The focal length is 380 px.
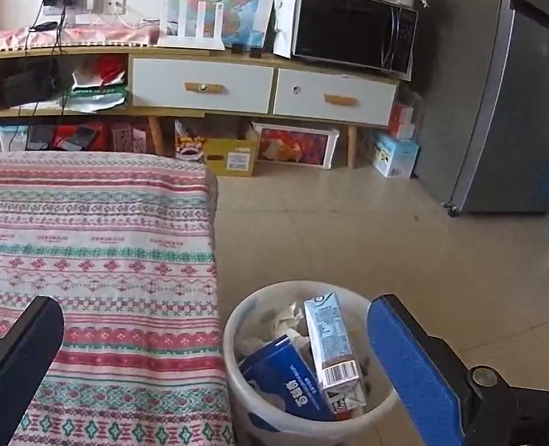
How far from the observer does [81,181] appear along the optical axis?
0.509 meters

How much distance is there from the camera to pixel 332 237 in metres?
1.091

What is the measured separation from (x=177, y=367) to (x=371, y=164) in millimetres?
1461

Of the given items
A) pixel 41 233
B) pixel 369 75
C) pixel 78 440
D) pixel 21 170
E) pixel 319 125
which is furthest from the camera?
pixel 319 125

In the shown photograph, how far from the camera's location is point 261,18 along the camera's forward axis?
1.269 metres

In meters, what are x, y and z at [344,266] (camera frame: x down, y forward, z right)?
(0.116, 0.984, 0.187)

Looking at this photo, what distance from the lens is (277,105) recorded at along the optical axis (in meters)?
1.275

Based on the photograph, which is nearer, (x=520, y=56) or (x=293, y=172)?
(x=520, y=56)

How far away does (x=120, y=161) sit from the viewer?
578 millimetres

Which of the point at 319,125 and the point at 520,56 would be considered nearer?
the point at 520,56

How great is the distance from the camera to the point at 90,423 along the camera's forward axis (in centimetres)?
22.8

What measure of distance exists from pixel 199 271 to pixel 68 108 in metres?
0.985

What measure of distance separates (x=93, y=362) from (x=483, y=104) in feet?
4.322

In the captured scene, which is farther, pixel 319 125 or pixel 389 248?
pixel 319 125

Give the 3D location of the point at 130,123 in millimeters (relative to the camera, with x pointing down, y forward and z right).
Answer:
(-371, 1293, -532)

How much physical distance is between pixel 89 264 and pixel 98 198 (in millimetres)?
142

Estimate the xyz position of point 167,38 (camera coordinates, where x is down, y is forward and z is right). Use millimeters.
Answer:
(-635, 1145, -353)

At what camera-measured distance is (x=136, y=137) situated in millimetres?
1297

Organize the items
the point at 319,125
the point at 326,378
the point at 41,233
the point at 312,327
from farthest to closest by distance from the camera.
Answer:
1. the point at 319,125
2. the point at 41,233
3. the point at 312,327
4. the point at 326,378

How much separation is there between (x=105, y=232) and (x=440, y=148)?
1.305 m

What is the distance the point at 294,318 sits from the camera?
407 mm

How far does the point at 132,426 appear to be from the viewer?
0.778ft

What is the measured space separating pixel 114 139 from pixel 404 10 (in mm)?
1170
